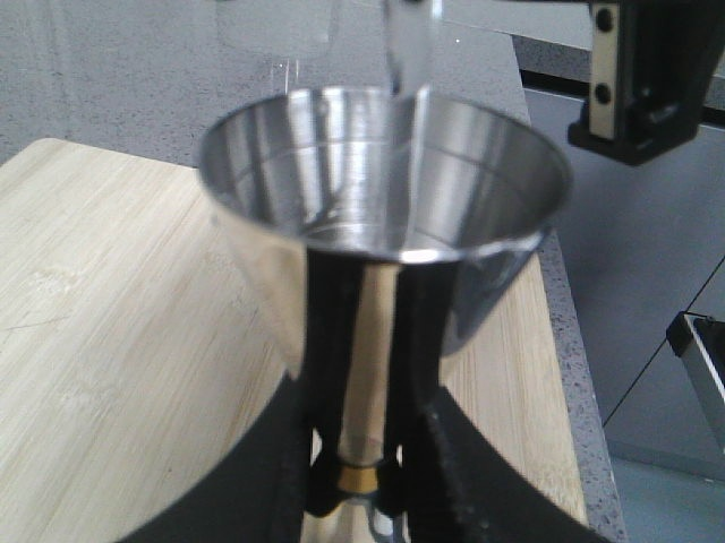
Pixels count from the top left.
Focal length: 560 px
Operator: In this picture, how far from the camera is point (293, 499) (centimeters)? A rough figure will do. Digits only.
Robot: 7
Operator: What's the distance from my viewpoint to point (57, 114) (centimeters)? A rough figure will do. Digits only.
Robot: 36
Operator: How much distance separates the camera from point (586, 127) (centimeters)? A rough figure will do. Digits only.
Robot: 12
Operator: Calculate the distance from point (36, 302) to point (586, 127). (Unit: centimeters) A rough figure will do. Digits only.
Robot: 20
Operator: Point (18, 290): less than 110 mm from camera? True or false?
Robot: False.
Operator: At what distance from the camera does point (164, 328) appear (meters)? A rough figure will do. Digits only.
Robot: 0.21
